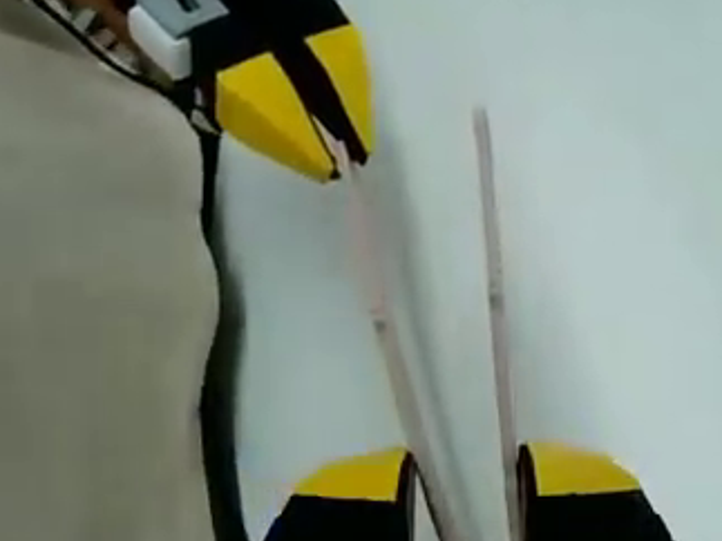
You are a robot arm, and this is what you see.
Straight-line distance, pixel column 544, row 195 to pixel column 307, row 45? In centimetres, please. Roughly 13.6 centimetres in a straight line.
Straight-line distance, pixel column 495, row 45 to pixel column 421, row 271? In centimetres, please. Roughly 16.1 centimetres in a straight line.
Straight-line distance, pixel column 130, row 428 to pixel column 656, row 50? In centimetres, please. Roughly 35.5 centimetres in a straight line.
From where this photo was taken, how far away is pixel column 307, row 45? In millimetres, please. Depth: 145 millimetres.
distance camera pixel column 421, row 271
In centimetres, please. Close to 23.3 centimetres.
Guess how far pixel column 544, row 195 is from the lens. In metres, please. About 0.217 metres.
